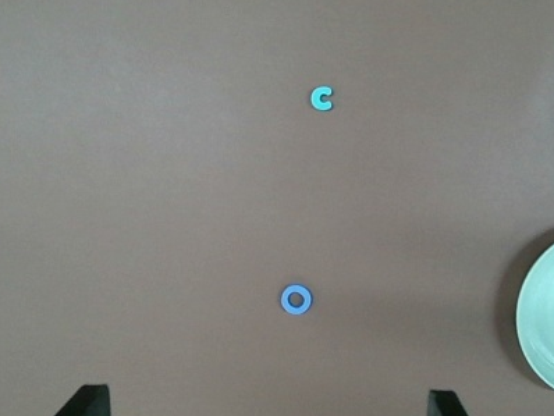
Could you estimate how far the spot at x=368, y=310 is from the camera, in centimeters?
Roughly 59.7 centimeters.
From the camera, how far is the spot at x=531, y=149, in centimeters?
Roughly 57.7 centimeters.
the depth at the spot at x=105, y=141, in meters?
Roughly 0.590 meters.
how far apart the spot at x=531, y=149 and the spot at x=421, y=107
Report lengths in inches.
Roughly 5.1 inches.
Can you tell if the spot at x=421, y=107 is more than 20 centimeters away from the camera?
Yep.
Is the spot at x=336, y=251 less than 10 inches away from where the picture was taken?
Nope.
